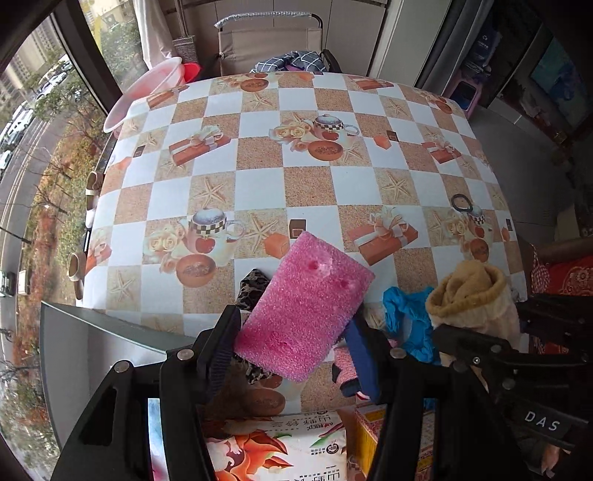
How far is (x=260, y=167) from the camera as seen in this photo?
0.299 m

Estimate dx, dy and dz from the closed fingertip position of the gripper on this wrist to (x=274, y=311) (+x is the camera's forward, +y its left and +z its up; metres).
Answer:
(-0.029, 0.007, 0.008)

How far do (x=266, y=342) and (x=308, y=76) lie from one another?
0.465m

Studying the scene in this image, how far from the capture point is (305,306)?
0.102 meters

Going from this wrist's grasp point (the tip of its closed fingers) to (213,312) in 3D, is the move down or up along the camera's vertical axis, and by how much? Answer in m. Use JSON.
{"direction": "down", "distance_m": 0.034}

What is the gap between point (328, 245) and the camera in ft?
0.348

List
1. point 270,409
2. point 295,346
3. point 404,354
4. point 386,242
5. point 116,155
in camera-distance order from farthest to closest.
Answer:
point 116,155 > point 386,242 > point 270,409 > point 295,346 > point 404,354

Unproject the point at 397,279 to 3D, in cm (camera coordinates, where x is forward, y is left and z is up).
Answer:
(26.3, -13.4, -3.4)

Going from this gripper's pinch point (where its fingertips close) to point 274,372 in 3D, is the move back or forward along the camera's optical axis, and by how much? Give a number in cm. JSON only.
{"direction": "back", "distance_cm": 2.8}

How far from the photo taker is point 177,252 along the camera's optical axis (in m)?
0.263

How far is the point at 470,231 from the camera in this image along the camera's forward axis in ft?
0.943

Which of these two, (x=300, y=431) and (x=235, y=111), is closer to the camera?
(x=300, y=431)

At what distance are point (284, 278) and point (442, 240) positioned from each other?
28.9cm

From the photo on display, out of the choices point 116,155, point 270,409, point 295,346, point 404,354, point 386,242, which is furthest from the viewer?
point 116,155

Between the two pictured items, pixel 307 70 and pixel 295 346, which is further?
pixel 307 70

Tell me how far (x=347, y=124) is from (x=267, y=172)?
0.553ft

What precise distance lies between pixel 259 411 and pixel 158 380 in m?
0.204

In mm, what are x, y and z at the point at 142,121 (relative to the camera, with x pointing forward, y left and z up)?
(324, 292, 260)

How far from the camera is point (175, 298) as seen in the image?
247 mm

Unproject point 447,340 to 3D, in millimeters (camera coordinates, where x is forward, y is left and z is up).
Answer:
(106, -94, -53)

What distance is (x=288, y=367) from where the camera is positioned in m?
0.101

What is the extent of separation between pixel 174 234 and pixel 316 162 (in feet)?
0.716

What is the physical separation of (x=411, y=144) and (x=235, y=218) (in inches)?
12.64

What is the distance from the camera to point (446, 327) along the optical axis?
109 millimetres

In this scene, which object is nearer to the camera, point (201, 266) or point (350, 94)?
point (201, 266)

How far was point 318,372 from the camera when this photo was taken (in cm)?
23.1

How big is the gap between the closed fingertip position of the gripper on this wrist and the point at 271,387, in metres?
0.152
